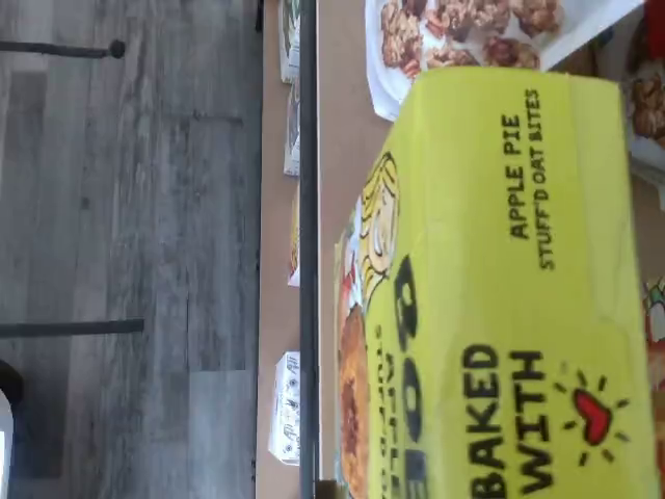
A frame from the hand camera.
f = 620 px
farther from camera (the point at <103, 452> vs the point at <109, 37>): the point at <109, 37>
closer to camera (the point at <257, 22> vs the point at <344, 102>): the point at <344, 102>
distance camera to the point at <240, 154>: 1065 millimetres
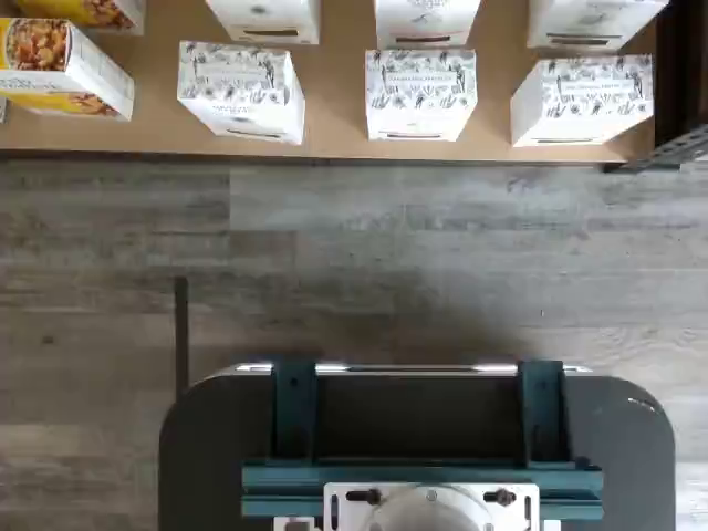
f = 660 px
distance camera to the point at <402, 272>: 998 millimetres
